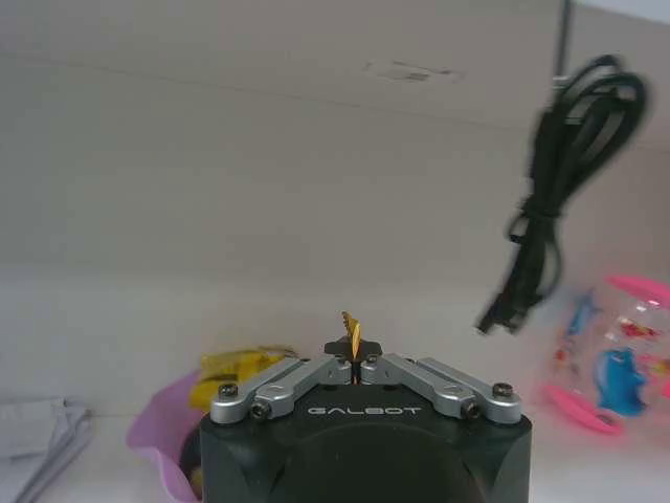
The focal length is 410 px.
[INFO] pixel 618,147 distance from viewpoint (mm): 172
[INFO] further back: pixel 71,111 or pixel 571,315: pixel 571,315
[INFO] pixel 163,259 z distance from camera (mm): 394
